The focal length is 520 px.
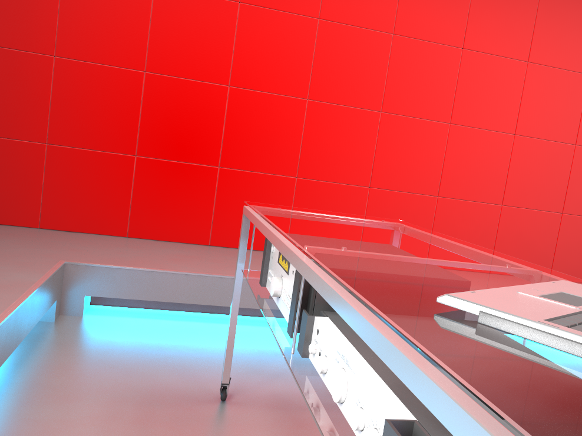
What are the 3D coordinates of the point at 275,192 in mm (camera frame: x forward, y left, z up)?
(3346, 100, 166)

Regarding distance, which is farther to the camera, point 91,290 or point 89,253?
point 89,253

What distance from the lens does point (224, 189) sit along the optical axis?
3.28 meters

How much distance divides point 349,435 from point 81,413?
1168mm

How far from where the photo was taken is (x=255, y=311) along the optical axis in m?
2.80

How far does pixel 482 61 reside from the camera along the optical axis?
11.5 ft

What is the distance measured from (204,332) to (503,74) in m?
2.64

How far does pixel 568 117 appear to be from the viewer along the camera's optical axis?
3701mm

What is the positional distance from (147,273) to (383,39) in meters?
2.10

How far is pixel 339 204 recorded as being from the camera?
3443 mm

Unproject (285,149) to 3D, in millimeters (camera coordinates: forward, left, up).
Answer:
(3325, 32, 438)

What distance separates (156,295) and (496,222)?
244 centimetres

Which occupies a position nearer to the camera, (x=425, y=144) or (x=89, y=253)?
(x=89, y=253)

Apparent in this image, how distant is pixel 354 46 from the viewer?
10.9ft

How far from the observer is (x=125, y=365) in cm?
197

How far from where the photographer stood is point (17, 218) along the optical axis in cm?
306

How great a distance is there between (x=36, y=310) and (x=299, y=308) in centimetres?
140

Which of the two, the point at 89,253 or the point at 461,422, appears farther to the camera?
the point at 89,253

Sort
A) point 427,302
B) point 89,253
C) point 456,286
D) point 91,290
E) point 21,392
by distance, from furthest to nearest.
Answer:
point 89,253, point 91,290, point 21,392, point 456,286, point 427,302

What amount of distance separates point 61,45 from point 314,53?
1484mm

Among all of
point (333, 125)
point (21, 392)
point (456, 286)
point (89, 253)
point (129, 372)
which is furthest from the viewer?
point (333, 125)

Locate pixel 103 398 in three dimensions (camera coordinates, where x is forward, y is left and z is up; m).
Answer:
(1.69, 0.61, -0.58)

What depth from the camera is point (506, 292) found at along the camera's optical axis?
0.64m
